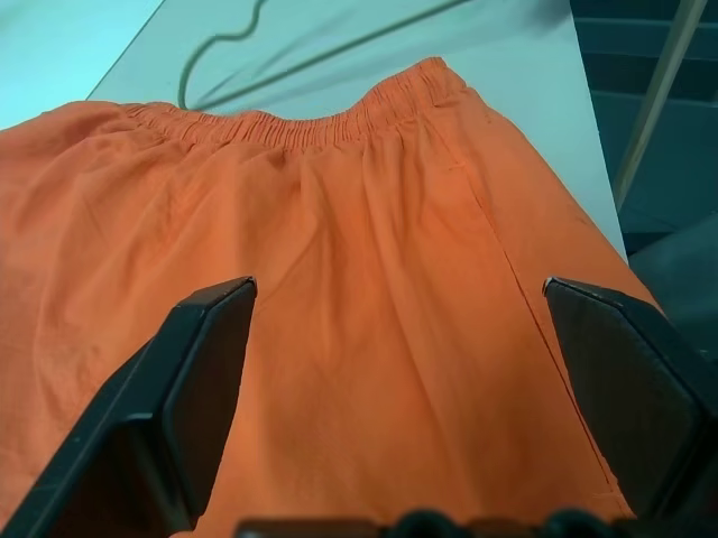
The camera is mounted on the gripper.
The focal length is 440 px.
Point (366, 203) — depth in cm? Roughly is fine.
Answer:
22cm
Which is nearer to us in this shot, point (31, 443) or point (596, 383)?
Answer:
point (596, 383)
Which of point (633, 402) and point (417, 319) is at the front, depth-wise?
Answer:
point (633, 402)
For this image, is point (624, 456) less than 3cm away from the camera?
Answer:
nope
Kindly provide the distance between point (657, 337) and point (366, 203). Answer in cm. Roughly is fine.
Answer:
16cm
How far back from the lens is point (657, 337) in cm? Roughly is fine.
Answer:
7cm
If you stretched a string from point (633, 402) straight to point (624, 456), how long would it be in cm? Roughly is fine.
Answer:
1cm
